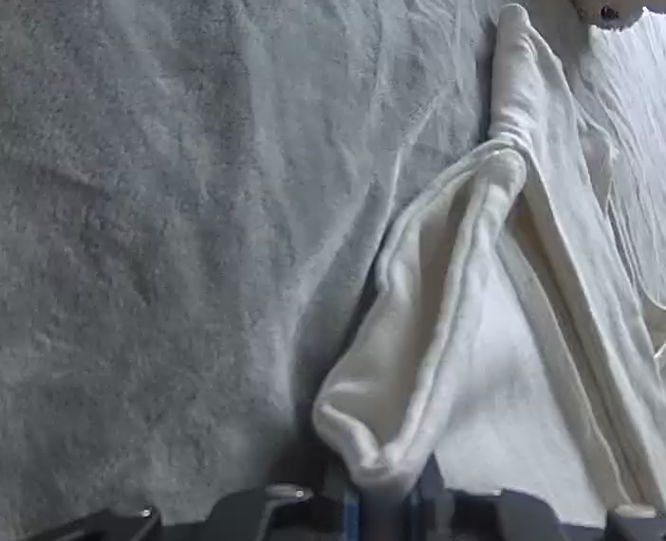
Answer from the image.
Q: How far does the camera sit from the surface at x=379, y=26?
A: ~0.226 m.
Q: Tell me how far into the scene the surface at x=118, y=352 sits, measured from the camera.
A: ~0.124 m.
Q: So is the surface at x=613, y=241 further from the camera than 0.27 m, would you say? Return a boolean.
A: True
